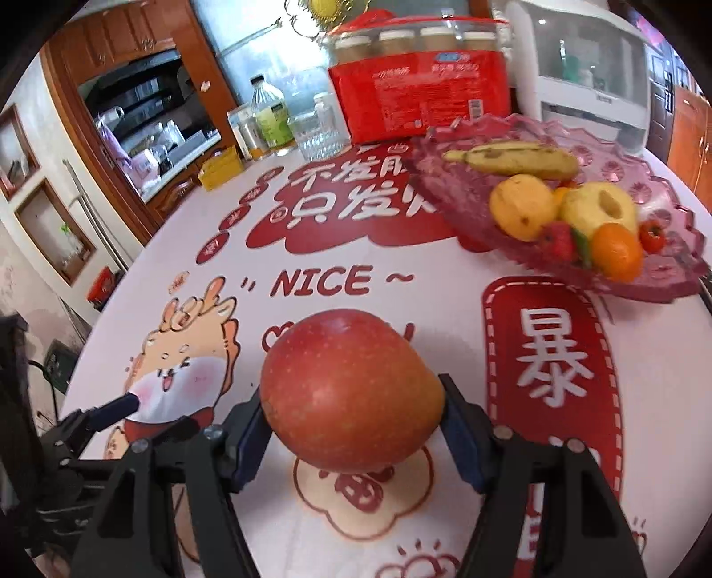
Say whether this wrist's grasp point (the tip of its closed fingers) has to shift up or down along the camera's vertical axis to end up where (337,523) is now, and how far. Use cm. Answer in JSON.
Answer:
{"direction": "down", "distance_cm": 8.4}

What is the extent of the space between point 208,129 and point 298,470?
2.147m

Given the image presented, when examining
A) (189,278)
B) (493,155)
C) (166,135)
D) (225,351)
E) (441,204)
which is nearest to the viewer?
(441,204)

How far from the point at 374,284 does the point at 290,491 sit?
0.160 metres

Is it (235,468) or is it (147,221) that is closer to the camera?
(235,468)

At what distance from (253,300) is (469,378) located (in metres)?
0.193

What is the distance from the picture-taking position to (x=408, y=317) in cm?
18.6

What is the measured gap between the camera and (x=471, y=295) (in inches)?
7.20

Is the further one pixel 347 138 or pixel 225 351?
pixel 347 138

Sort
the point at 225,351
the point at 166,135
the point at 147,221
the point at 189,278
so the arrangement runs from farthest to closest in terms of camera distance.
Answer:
the point at 166,135 → the point at 147,221 → the point at 189,278 → the point at 225,351

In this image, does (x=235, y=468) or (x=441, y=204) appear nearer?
(x=235, y=468)

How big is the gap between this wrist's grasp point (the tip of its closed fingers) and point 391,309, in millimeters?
77

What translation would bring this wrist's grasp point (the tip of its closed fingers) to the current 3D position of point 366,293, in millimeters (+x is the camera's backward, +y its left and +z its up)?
(-80, -6, 46)

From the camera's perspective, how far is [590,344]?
131mm

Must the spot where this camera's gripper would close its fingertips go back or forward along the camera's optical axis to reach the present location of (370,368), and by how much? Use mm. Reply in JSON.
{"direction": "back", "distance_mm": 47}

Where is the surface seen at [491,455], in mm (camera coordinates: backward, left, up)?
(-67, -41, -46)

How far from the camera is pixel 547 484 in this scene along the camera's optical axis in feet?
0.193

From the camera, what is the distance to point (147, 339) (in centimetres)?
26.0

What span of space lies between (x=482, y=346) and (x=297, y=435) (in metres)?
0.127

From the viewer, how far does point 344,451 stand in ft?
0.253

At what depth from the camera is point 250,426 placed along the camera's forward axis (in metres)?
0.082

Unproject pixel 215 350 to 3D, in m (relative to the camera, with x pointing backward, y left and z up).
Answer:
(-0.217, 0.126, -0.039)

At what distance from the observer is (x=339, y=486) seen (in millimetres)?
129

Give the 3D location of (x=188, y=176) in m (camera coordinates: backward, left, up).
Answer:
(-1.220, 0.980, 0.748)

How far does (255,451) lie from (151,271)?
448 millimetres

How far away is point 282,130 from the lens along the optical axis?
1.566ft

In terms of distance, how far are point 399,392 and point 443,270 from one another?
143 millimetres
